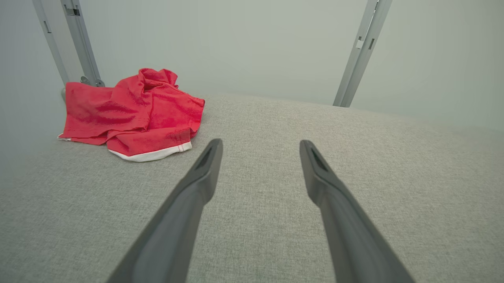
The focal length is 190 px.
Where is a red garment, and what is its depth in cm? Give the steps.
Position in the image: (139, 116)
Opposite edges: (66, 102), (200, 122)
Size in the image = sqrt((200 - 66)**2 + (122 - 102)**2) = 135 px
Actual size ~ 21.0 cm
Depth = focal length * actual size / size in the image = 190 * 21.0 / 135 = 29.6 cm
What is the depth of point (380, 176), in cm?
25.6
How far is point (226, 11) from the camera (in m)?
0.628
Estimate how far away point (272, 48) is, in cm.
67.9
